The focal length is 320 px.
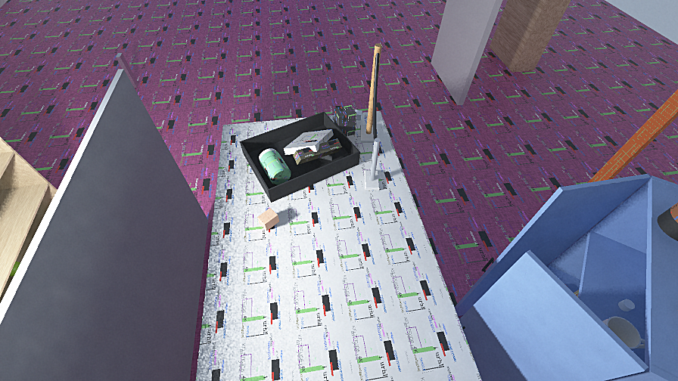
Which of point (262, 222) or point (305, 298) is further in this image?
point (262, 222)

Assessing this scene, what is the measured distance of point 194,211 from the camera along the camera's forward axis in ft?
6.037

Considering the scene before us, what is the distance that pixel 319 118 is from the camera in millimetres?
1457

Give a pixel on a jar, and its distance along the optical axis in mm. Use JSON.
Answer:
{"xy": [275, 166], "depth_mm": 1216}

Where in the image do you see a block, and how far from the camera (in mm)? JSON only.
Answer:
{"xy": [268, 218], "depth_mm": 1121}

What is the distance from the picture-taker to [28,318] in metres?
0.710

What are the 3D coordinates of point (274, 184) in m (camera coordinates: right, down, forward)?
(-0.258, -0.023, 1.270)

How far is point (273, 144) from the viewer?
141.3 centimetres

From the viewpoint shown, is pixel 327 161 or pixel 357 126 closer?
pixel 327 161

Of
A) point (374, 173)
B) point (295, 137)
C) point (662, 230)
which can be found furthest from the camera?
point (295, 137)

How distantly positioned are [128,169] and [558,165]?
8.968 ft

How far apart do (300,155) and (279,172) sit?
10.3cm

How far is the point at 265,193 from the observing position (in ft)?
4.061

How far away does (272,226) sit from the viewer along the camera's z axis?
114.8 centimetres

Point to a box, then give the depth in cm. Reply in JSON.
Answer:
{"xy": [321, 151], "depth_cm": 124.1}

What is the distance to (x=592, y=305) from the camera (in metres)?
0.930

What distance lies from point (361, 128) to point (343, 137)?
5.67 inches

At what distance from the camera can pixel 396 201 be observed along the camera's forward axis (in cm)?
122.9

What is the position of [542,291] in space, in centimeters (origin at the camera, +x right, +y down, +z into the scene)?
(46.8, 23.2, 73.1)

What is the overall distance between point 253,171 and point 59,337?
756 millimetres
